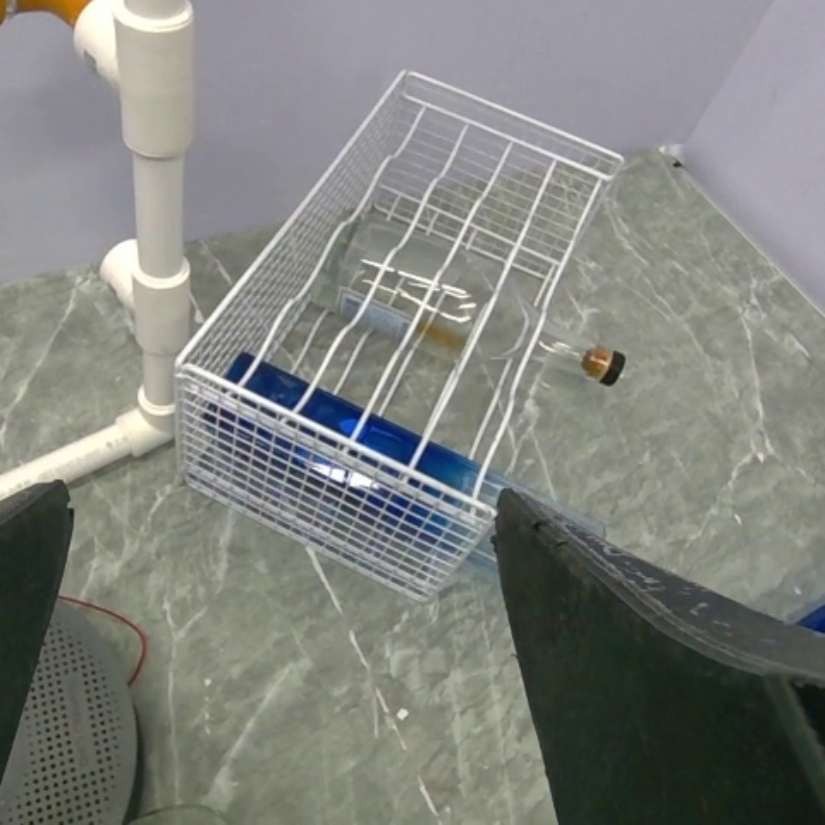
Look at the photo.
Q: What forward advance puts the fingertips level with the rack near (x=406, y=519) (cm)? Just the number.
A: 15.4
Q: Sideways distance, fingertips to the rack (cm)?
A: right: 6.2
